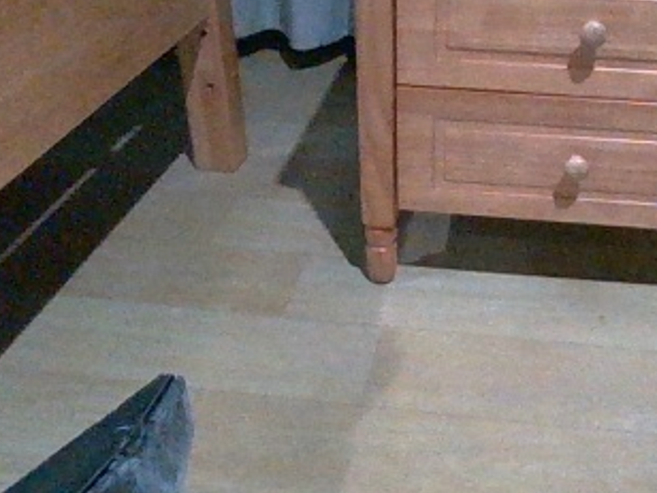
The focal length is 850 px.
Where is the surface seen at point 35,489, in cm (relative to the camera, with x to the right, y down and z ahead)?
(-2.7, 2.2, 8.3)

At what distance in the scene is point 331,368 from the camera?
0.848 metres

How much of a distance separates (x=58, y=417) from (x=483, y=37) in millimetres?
520

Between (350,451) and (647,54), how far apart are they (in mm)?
450

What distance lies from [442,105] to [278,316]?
285mm

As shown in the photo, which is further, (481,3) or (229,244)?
(229,244)

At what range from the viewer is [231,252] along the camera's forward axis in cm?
103.3

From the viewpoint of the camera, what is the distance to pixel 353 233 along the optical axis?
1064 millimetres

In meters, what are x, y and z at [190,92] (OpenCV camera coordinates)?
(-0.171, -0.195, 1.112)

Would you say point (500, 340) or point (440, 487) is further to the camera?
point (500, 340)

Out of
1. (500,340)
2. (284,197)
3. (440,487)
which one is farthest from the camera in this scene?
(284,197)

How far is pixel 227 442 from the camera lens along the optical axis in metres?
0.771

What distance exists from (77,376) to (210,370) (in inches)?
4.82

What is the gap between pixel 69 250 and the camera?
1033 millimetres

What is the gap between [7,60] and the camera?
0.678m

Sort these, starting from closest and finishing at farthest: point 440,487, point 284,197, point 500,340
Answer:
point 440,487 < point 500,340 < point 284,197

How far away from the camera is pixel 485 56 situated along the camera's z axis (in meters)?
0.795

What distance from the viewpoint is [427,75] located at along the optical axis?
0.818 meters

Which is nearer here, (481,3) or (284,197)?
(481,3)

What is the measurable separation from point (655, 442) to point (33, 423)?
1.822 ft

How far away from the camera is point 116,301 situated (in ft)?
3.130

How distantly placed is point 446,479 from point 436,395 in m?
0.105

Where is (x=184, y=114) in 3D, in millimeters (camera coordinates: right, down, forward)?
(-206, -193, 1281)
